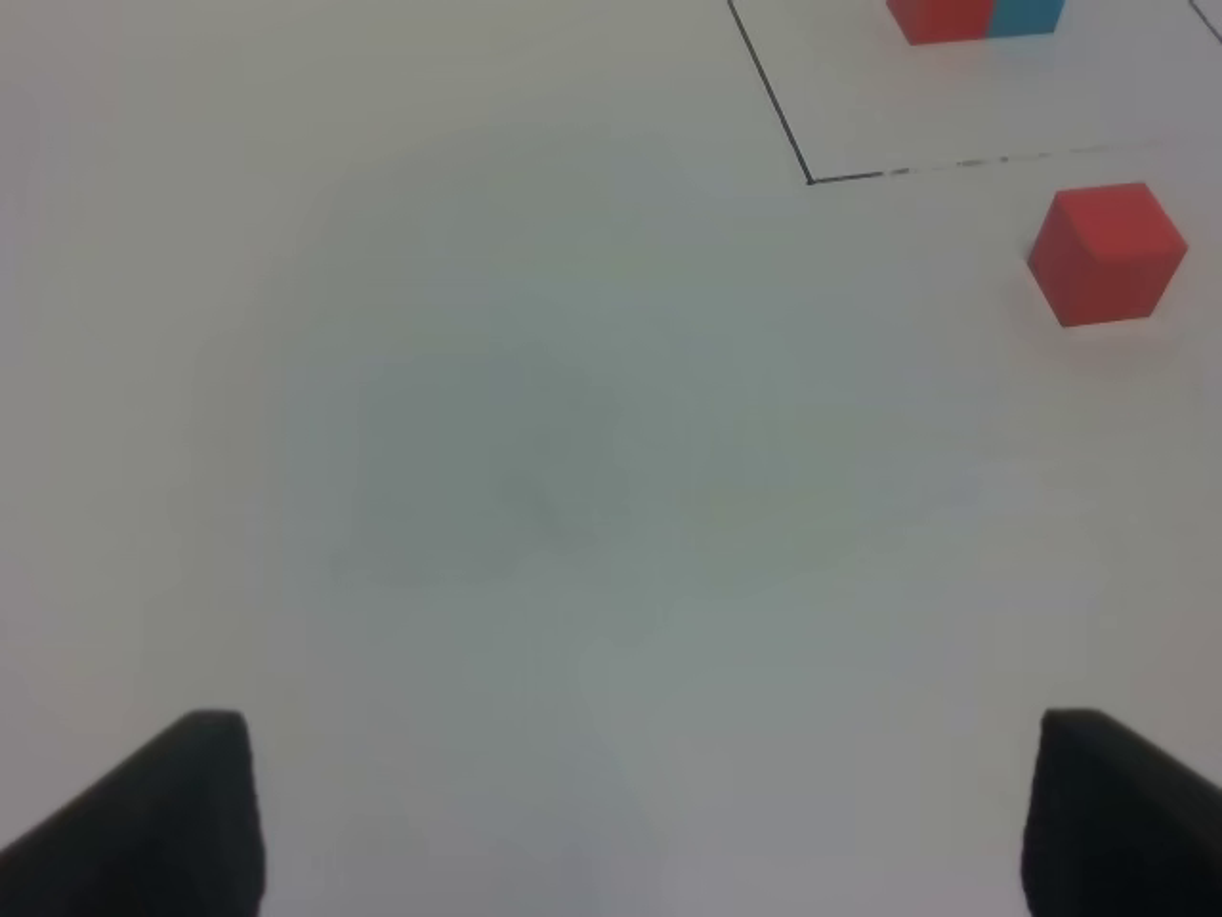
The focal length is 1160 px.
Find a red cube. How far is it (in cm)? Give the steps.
Position in the image: (1106, 251)
Edge pixels: (1028, 264), (1187, 243)
Size in pixels = sqrt((1187 - 1028)**2 + (264 - 243)**2) = 160 px
Real size ~ 6.4 cm
Distance = focal length * real size / size in pixels = 1160 * 6.4 / 160 = 46.4 cm
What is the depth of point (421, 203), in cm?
52.8
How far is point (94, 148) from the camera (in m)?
0.551
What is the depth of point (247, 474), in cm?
43.6
